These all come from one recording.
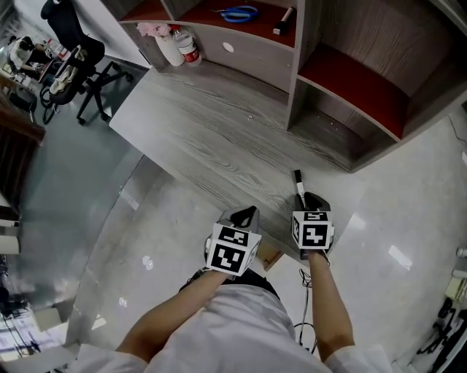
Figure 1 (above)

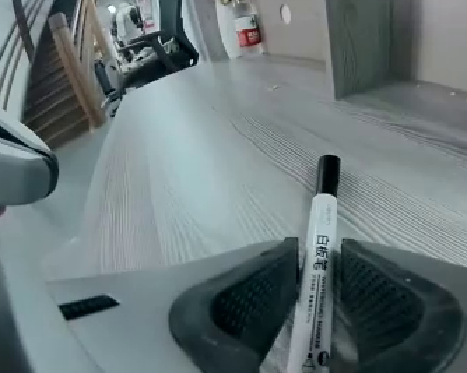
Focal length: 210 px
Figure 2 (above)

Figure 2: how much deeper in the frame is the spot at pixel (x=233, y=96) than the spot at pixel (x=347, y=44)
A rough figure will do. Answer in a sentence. Subtracting the depth of the spot at pixel (x=347, y=44) from that of the spot at pixel (x=233, y=96) gives 154 mm.
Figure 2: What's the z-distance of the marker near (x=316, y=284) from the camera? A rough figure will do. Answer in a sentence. The marker near (x=316, y=284) sits 105 mm from the camera.
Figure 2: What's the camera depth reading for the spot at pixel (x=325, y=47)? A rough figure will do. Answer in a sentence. Looking through the camera, the spot at pixel (x=325, y=47) is about 188 mm away.
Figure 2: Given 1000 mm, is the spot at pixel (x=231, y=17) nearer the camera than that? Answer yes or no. Yes.
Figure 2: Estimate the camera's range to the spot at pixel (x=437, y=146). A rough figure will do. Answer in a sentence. The estimated depth of the spot at pixel (x=437, y=146) from the camera is 114 mm.
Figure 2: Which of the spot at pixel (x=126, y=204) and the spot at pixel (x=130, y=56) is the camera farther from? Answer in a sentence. Seen from the camera, of the spot at pixel (x=126, y=204) and the spot at pixel (x=130, y=56) the further one is the spot at pixel (x=130, y=56).
